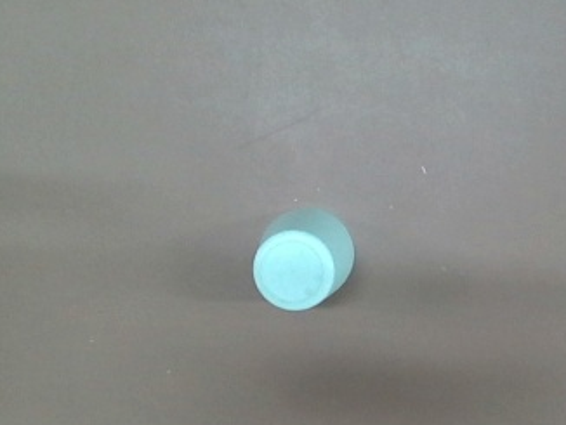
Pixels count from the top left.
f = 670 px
### Where along the depth axis is the spot at pixel (341,56), counting from the camera (centimetres)? Digits only.
52.8

### How far back from the lens is the spot at pixel (16,44) (centimetres)? Digits only.
56.6

### Report the depth value at the spot at pixel (290,106). Give it in centimetres. Digits only.
53.7

### depth of the spot at pixel (436,4)
Give it in centimetres. Digits only.
51.3

### How far away from the viewer does the spot at pixel (514,101) sit (centimetres)? Digits only.
51.0

### Camera-to-spot at pixel (521,361) range (centimetres)? Digits only.
52.7

